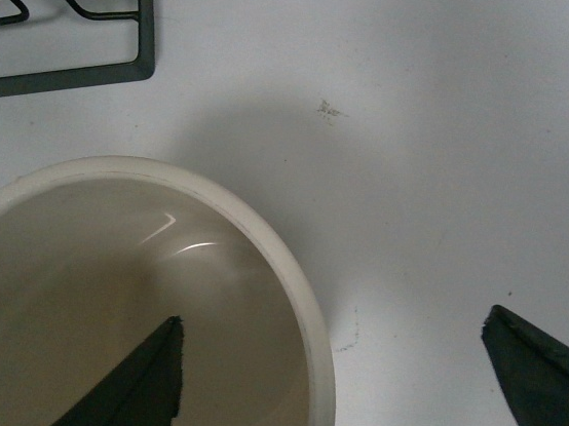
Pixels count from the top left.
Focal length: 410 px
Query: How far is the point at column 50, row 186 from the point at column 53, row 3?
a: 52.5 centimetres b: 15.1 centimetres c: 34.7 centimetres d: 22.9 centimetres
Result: b
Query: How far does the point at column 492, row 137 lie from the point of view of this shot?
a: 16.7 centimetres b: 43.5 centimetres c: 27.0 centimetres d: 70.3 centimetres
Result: a
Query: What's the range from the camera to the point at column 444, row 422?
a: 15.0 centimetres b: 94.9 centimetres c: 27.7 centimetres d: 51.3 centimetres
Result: a
